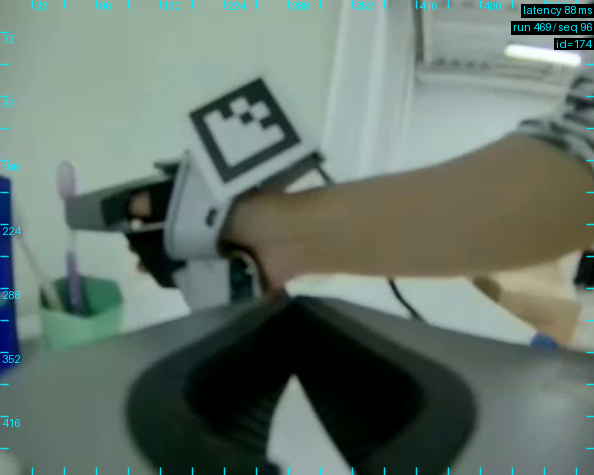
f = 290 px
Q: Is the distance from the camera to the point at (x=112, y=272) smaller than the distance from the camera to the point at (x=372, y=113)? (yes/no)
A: yes
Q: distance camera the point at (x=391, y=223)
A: 0.155 metres
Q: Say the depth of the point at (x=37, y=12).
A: 0.203 metres
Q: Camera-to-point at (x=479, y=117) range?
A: 3.345 metres
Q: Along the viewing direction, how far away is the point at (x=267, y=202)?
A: 0.178 metres
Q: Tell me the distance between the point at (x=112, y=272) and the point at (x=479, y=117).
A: 4.358 metres
